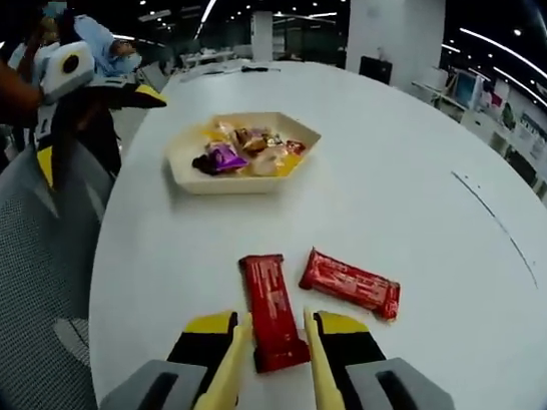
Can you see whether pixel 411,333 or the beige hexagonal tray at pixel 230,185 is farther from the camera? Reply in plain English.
The beige hexagonal tray at pixel 230,185 is deeper.
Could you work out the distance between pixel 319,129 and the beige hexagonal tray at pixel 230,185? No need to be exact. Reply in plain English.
It's about 238 millimetres.
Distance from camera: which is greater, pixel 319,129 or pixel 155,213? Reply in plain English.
pixel 319,129
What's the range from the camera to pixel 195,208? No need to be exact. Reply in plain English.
Roughly 228 millimetres.
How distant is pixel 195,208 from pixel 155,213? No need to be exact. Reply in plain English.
Estimated: 52 millimetres.
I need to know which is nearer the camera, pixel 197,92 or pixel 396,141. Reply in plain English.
Pixel 396,141 is the nearer one.
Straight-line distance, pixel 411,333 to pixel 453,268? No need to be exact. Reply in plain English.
Looks like 99 millimetres.
